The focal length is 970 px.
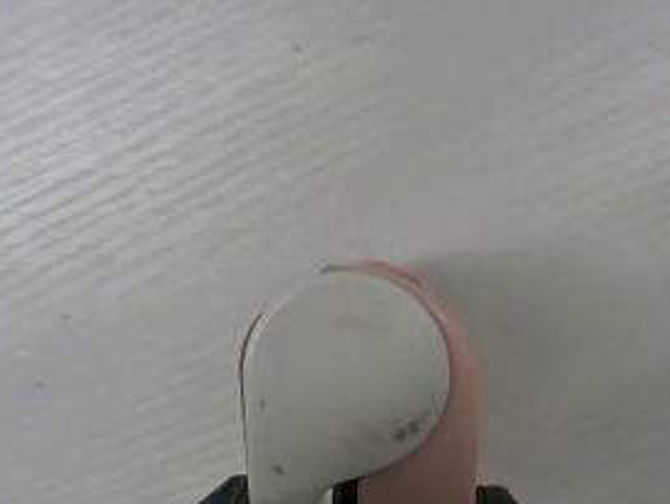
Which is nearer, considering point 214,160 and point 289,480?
point 289,480

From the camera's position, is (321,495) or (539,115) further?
(539,115)

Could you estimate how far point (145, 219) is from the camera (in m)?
0.169

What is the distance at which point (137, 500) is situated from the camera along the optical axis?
0.172m

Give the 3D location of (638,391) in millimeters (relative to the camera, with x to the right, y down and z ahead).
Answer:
(52, 24, 162)

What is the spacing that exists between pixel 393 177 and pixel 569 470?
2.31 inches

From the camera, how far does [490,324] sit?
0.164m

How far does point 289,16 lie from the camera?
0.164 m

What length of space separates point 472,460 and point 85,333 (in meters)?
0.079

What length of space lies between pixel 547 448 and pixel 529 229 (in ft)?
0.124

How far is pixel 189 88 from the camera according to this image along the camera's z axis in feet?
0.547

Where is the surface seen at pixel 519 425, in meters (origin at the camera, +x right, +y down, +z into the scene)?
(0.032, 0.030, 0.164)

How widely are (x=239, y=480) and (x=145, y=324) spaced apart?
0.041m

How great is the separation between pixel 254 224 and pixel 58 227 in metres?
0.034

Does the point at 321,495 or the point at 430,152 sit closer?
the point at 321,495

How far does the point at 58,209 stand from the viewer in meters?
0.170

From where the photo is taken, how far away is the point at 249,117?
166mm

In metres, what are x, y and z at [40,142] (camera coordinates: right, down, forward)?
(-0.049, -0.018, 0.170)

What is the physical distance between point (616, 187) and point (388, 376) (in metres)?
0.064

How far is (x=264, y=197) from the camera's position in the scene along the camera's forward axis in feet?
0.546

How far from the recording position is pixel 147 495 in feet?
0.562
